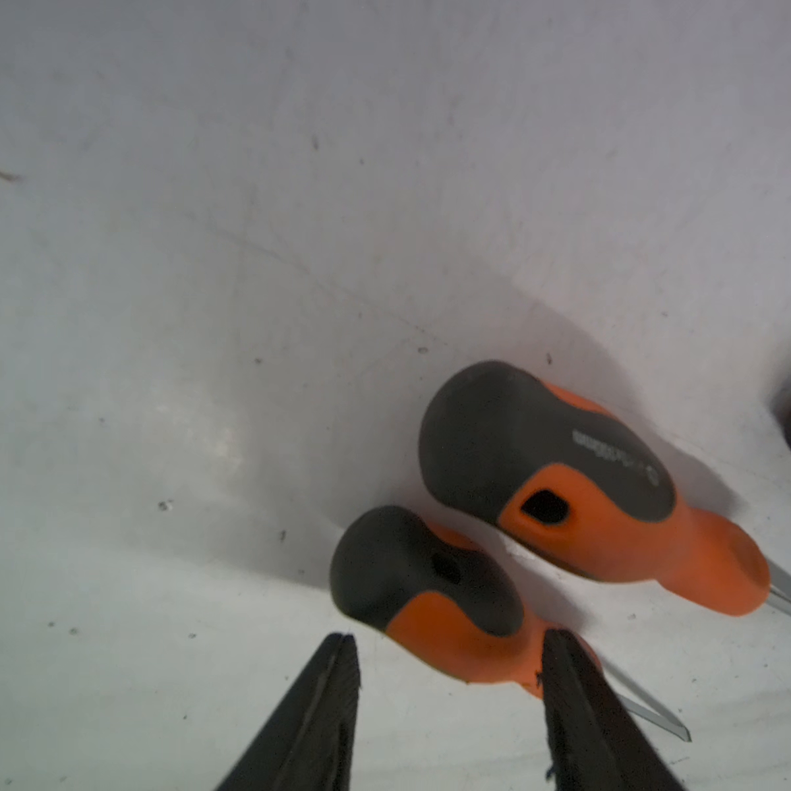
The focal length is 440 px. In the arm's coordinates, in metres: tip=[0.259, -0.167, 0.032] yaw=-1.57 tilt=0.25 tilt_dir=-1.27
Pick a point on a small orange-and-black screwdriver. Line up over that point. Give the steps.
Small orange-and-black screwdriver: at (440, 604)
Going straight down, the gripper lands at: (438, 648)
Error right in the picture ≈ -0.001 m
Error up in the picture ≈ 0.017 m
Picture right, in the arm's axes = (cos(yaw), sin(yaw)) = (cos(-1.57), sin(-1.57)) = (0.001, -1.000)
Picture up, in the arm's axes = (-sin(yaw), cos(yaw)) = (1.000, 0.001)
Move = error right × picture right + error up × picture up = -0.001 × (0.001, -1.000) + 0.017 × (1.000, 0.001) = (0.017, 0.001) m
Goal = tip + move = (0.259, -0.167) + (0.017, 0.001) = (0.276, -0.166) m
Length of the move = √(0.017² + 0.001²) = 0.017 m
Lined up to begin with (within 0.02 m)? 0.017 < 0.02, so yes
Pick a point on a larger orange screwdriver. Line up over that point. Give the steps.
Larger orange screwdriver: at (571, 492)
Going straight down, the gripper lands at: (438, 648)
Error right in the picture ≈ 0.020 m
Error up in the picture ≈ 0.041 m
Picture right, in the arm's axes = (cos(yaw), sin(yaw)) = (cos(-1.57), sin(-1.57)) = (0.001, -1.000)
Picture up, in the arm's axes = (-sin(yaw), cos(yaw)) = (1.000, 0.001)
Move = error right × picture right + error up × picture up = 0.020 × (0.001, -1.000) + 0.041 × (1.000, 0.001) = (0.041, -0.020) m
Goal = tip + move = (0.259, -0.167) + (0.041, -0.020) = (0.300, -0.187) m
Length of the move = √(0.041² + (-0.020)²) = 0.046 m
Lined up to begin with (within 0.02 m)? 0.046 ≥ 0.02, so no
